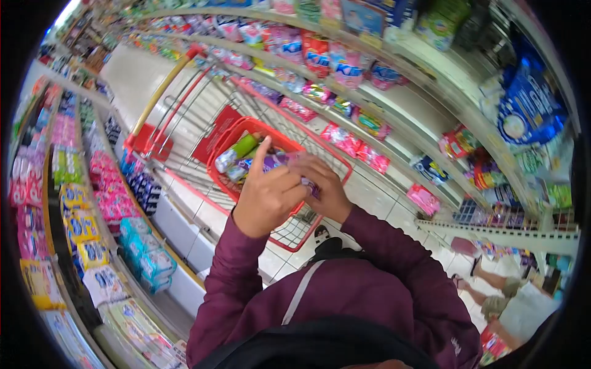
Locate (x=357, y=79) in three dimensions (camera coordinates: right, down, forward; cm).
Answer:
(20.3, -35.1, 56.1)

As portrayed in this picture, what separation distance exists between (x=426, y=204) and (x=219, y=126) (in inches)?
48.84

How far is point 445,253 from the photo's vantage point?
3.906 feet

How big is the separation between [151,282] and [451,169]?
4.907 ft

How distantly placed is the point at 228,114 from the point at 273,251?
942 millimetres

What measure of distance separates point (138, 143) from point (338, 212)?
144.7 cm

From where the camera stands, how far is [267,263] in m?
1.264

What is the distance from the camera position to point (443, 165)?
1.914 feet

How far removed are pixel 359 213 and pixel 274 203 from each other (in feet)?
0.627

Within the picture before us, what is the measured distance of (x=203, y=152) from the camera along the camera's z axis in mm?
680

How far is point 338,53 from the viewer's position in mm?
463

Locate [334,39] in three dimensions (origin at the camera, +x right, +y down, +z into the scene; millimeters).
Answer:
(101, -398, 414)

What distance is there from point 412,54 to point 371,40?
9.7 cm

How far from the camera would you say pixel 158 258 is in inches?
28.53

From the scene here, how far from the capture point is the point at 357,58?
0.465m

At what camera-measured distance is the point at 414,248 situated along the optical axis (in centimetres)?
29.2

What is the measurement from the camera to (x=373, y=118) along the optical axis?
28.84 inches

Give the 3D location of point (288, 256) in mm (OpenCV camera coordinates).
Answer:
(-72, 552, 1307)
